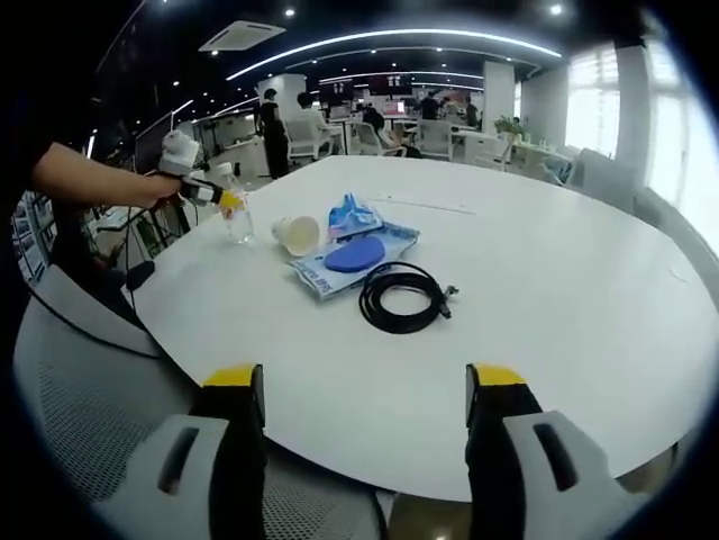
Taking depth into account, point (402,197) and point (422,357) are 48.6 centimeters apart.
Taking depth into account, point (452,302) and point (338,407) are 20.1 centimeters apart.
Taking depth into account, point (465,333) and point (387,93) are 339.9 centimeters apart.
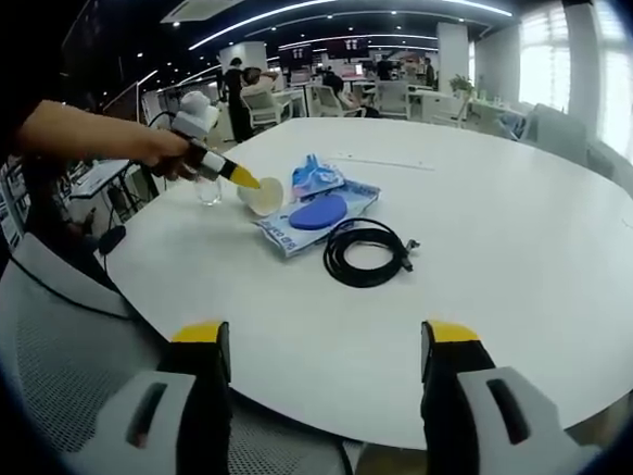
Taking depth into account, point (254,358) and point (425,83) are 606.6 centimeters apart.
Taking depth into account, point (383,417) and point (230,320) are 20.1 centimeters apart.
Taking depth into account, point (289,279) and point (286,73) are 391.6 centimeters apart.
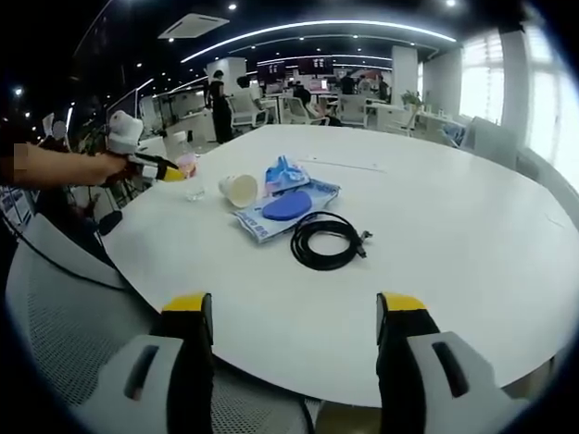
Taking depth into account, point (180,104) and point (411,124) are 595.9 centimeters apart.
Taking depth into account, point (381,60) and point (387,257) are 609.7 centimeters apart.
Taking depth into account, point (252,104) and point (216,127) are 112.5 centimeters apart.
